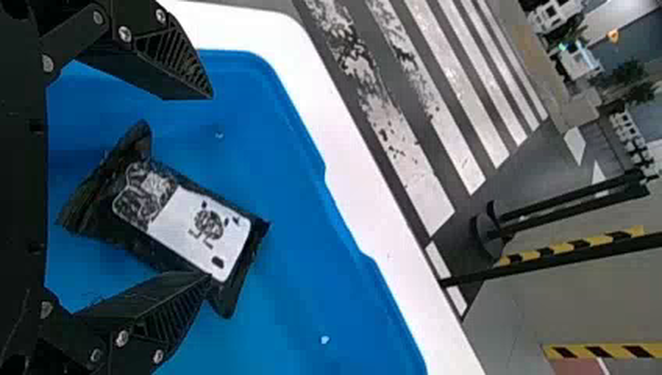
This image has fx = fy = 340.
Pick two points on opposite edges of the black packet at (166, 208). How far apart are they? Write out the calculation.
True size: about 12.4 cm
Edge pixels: (96, 170), (253, 257)
Apparent size = sqrt((253 - 96)^2 + (257 - 170)^2) = 179 px
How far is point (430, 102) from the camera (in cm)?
253.9
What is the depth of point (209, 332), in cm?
25.6
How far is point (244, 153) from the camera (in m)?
0.311
